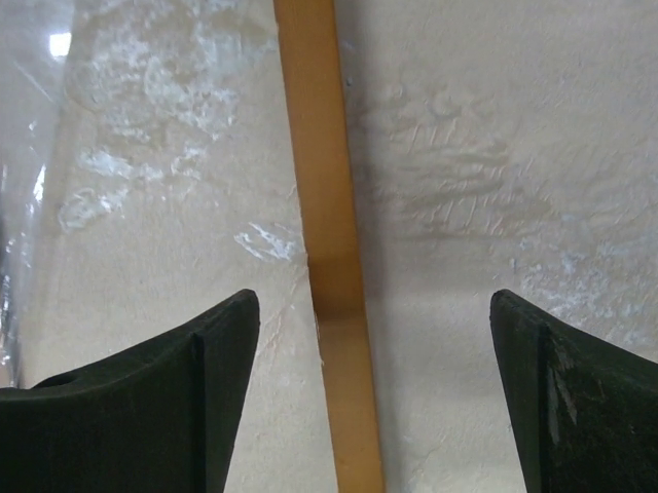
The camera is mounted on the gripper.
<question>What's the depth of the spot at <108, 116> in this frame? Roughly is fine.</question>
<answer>186 mm.</answer>
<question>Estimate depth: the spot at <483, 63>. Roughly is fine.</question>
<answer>163 mm from the camera.</answer>
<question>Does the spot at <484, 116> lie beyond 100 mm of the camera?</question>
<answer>Yes.</answer>
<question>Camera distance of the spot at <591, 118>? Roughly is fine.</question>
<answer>Roughly 162 mm.</answer>
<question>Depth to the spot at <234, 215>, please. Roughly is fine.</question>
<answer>Estimated at 187 mm.</answer>
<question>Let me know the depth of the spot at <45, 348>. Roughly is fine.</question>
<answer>Somewhere near 210 mm.</answer>
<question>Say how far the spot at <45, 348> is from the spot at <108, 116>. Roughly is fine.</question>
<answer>106 mm or so.</answer>
